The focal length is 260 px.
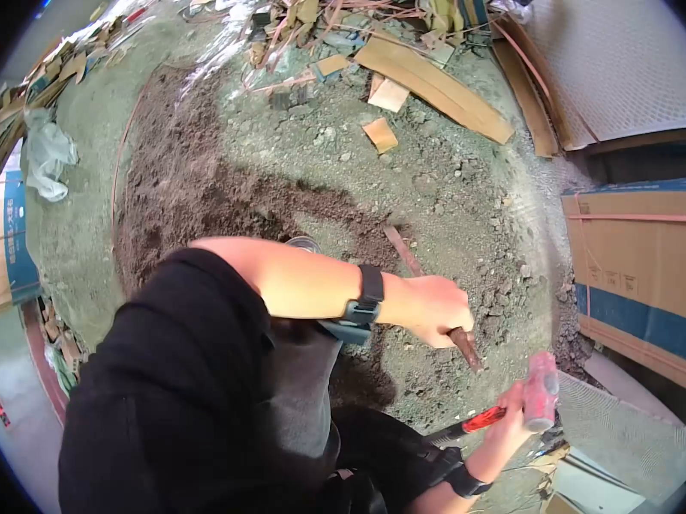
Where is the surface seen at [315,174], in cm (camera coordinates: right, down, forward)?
(-5.9, -17.6, 53.9)

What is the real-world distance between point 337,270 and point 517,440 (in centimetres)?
31.6

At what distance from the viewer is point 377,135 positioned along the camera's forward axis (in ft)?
1.671

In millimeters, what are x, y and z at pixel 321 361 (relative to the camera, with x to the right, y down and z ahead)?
(-19, 92, 218)

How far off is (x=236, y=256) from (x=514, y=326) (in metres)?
0.670

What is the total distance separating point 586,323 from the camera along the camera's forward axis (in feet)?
1.583

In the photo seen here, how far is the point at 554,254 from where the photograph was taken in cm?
52.6

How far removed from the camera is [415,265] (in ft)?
1.282

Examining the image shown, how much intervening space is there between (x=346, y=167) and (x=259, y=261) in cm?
37.1

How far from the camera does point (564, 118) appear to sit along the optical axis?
40.7 cm

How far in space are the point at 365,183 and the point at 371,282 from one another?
334 millimetres

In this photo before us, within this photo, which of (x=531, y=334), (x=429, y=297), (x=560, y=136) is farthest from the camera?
(x=531, y=334)

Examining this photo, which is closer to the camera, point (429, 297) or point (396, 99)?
point (429, 297)

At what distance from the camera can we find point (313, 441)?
0.153 meters

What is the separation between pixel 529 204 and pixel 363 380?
60.2 cm

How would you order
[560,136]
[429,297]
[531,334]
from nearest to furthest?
[429,297] < [560,136] < [531,334]

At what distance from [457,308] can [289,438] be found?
210 millimetres

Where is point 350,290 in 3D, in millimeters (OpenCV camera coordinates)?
(7, 32, 254)

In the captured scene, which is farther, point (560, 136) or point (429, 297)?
point (560, 136)

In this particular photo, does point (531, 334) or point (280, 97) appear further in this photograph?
point (531, 334)

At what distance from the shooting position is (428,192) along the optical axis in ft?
1.759

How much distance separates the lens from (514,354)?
0.585m

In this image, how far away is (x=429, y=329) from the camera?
0.271 m
